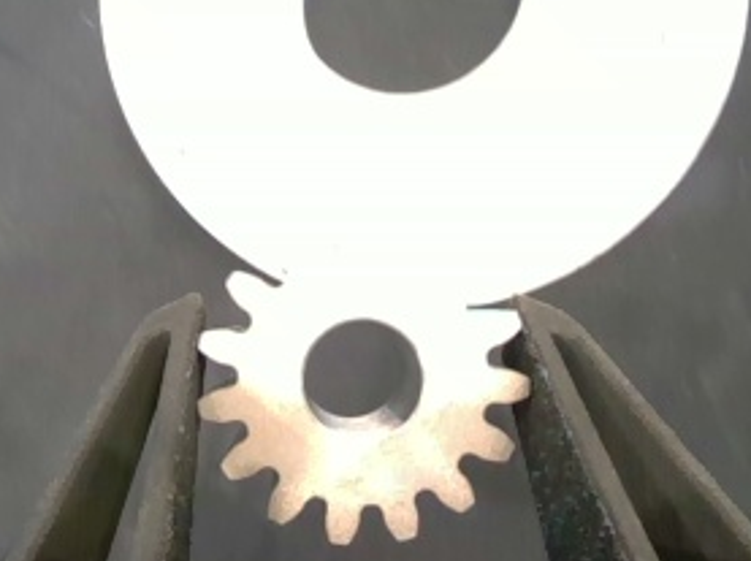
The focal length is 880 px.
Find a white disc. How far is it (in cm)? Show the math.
Pixel: (467, 185)
Endpoints: (117, 89), (727, 89)
Size in the image = 727 - 117 = 610 px
Actual size ≈ 13.4 cm
Depth = focal length × actual size / size in the image = 880 × 13.4 / 610 = 19.3 cm
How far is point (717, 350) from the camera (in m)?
0.19
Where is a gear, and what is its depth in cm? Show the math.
Pixel: (359, 462)
Endpoints: (335, 543), (376, 294)
Size in the image = √((376 - 335)² + (543 - 294)²) = 252 px
Actual size ≈ 3.2 cm
Depth = focal length × actual size / size in the image = 880 × 3.2 / 252 = 11.2 cm
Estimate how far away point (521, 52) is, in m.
0.19
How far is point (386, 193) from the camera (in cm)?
19.6
